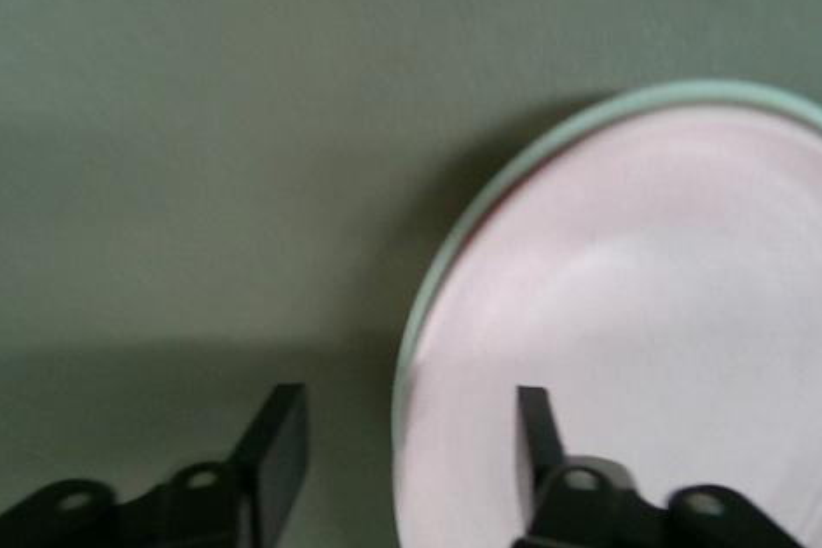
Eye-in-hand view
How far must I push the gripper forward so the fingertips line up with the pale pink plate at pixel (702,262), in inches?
2.1
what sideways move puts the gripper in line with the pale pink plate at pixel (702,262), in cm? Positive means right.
9.0
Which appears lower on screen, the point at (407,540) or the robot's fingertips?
the point at (407,540)
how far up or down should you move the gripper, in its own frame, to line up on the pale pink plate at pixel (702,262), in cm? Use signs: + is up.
3.5
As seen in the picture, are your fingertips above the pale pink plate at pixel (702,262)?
no
